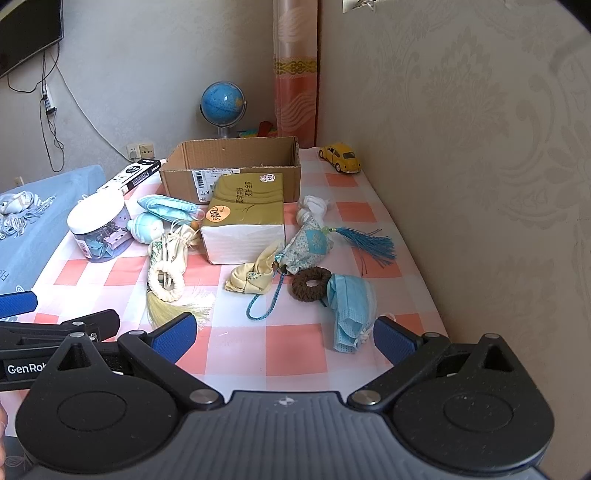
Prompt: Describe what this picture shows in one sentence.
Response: A robot gripper with dark jaws faces a table with a checkered cloth, cluttered with boxes, cords, a tub and other small household items against a wall.

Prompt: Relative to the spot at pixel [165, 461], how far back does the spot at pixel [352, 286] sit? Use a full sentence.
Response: The additional distance from the camera to the spot at pixel [352, 286], beyond the spot at pixel [165, 461], is 229mm.

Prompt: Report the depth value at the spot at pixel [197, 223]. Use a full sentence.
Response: From the viewpoint of this photo, the spot at pixel [197, 223] is 378mm away.

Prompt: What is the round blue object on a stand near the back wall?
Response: It is a small desk globe.

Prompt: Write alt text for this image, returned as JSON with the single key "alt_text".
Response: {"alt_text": "Black gripper jaws in front of a cluttered table covered with a pink and white checkered cloth"}

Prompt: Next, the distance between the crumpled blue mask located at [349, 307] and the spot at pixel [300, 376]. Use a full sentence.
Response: The vector from the crumpled blue mask located at [349, 307] to the spot at pixel [300, 376] has a length of 76mm.

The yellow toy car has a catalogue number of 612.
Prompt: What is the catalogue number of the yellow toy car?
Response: It is 612.

